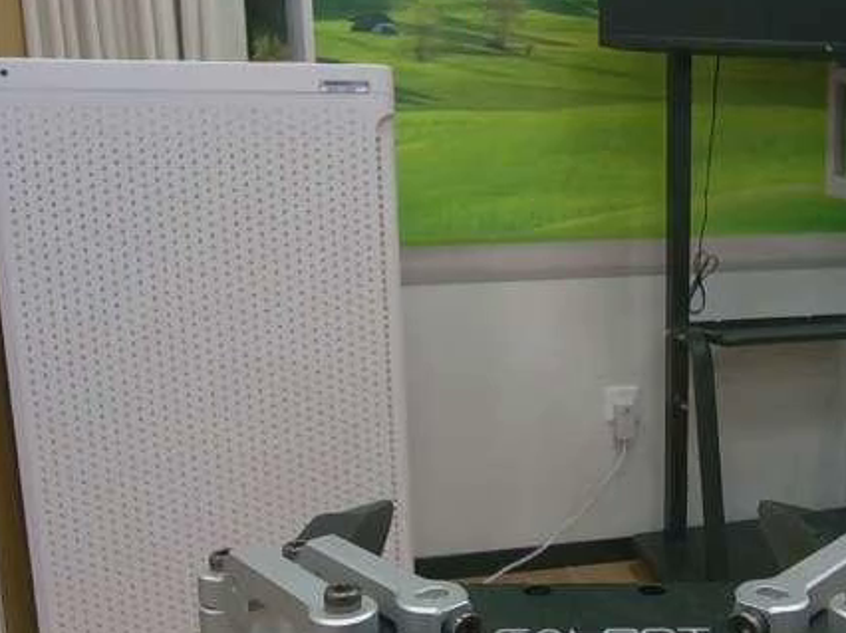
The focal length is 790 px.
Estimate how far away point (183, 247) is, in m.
1.104
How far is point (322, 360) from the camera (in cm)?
116.6
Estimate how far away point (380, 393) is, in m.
1.192
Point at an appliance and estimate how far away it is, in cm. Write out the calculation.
Position in the image: (199, 387)
Endpoints: (12, 402), (401, 355)
Span in the image = √((401 − 12)² + (402 − 355)²) = 392 px
Real span ≈ 54.3 cm
Depth = focal length × real span ÷ span in the image = 790 × 54.3 ÷ 392 = 109.4 cm
